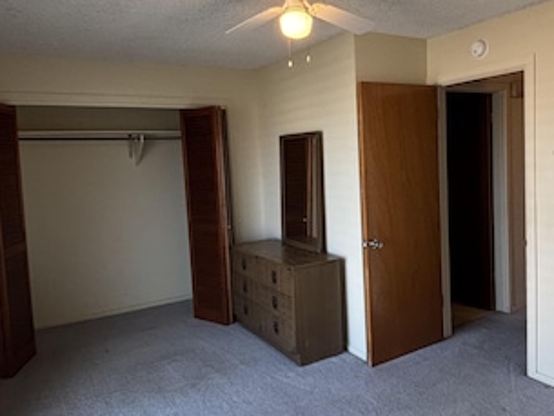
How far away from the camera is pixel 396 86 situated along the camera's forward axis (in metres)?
3.38

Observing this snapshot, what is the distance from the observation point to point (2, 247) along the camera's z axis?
356cm

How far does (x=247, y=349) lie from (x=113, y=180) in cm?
217

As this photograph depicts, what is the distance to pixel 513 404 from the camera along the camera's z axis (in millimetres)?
2804

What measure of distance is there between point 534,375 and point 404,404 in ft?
3.12

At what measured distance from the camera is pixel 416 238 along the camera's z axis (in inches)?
140

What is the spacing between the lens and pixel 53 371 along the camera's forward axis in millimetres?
3695

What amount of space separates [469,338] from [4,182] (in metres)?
3.73

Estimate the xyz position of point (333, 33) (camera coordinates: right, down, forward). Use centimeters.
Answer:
(42, -127, 340)

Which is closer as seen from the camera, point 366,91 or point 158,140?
point 366,91

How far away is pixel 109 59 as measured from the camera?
4124mm

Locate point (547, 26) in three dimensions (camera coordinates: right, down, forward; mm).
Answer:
(1638, -1097, 2715)

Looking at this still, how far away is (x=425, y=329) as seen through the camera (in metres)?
3.68

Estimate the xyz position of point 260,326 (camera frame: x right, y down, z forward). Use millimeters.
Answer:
(-111, 968, 4046)

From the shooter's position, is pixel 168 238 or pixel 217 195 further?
pixel 168 238

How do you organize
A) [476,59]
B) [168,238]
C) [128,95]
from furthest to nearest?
[168,238] > [128,95] > [476,59]

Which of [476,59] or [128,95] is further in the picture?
[128,95]

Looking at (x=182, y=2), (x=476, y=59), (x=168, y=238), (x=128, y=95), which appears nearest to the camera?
(x=182, y=2)

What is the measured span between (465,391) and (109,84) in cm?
365

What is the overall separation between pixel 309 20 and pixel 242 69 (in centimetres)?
267

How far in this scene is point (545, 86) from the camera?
2770 mm

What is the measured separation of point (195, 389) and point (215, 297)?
132cm

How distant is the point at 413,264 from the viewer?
3.57 m
